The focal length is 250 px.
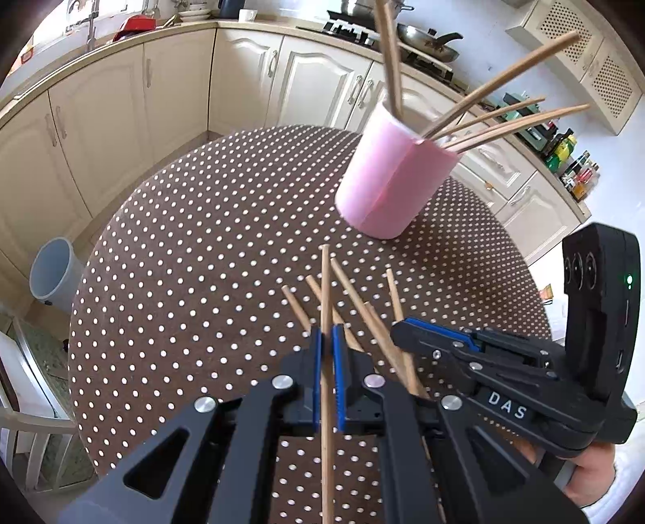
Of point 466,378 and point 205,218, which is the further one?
point 205,218

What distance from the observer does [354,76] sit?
31.80 inches

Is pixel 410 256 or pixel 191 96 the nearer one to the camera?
pixel 410 256

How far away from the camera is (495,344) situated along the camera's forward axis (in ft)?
0.446

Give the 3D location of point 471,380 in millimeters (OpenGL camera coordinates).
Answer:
(75, -59, -98)

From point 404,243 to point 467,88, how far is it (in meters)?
1.109

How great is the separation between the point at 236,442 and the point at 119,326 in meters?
0.141

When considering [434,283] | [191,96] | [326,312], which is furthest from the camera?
[191,96]

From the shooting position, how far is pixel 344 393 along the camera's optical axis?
76 millimetres

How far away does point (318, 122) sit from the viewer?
103.9 centimetres

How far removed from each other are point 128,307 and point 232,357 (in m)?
0.087

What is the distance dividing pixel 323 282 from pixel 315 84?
1.080 metres

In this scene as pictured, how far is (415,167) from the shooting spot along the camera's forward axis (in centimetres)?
16.4

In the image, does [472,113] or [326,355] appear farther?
[472,113]

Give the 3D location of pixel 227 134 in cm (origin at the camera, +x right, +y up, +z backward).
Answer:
(-56.6, 76.0, -126.9)

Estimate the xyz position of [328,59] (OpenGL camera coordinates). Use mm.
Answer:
(23, 839, -780)

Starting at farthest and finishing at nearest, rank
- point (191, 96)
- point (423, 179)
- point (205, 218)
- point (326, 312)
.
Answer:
point (191, 96), point (205, 218), point (423, 179), point (326, 312)

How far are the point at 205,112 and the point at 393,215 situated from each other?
1.463 m

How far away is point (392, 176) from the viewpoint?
17.8cm

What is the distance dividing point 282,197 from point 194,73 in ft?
4.094

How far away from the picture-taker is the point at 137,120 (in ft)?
2.422

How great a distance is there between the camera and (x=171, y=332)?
0.459 feet

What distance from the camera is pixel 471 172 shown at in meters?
0.901
